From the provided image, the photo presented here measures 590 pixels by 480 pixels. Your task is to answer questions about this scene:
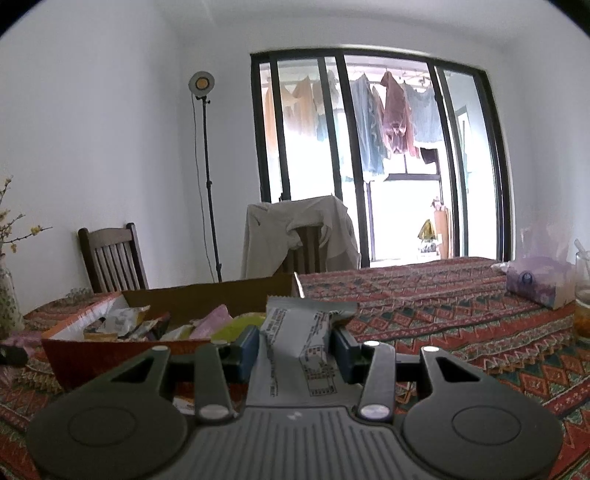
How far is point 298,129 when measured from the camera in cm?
218.3

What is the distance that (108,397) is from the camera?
53 mm

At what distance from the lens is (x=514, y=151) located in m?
1.851

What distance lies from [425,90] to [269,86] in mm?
1937

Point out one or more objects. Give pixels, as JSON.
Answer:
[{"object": "glass doors", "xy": [379, 159]}]

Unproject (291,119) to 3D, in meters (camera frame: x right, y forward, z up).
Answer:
(-0.035, 2.188, 1.307)

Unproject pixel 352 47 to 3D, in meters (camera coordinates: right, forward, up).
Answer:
(0.491, 1.773, 1.887)

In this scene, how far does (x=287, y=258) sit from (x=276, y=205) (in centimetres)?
25.4

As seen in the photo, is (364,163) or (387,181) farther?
(387,181)

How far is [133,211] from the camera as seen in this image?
1226 mm

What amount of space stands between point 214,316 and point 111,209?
104.9cm

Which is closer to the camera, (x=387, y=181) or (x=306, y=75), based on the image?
(x=306, y=75)

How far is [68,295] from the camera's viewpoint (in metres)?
0.622

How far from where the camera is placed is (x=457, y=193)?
2055 millimetres

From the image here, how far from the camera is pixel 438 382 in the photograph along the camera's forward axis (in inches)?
2.52

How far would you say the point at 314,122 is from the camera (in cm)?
233.3

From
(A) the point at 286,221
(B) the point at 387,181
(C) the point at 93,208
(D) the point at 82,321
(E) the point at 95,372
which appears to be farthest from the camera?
(B) the point at 387,181

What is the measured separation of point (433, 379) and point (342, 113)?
7.697 feet
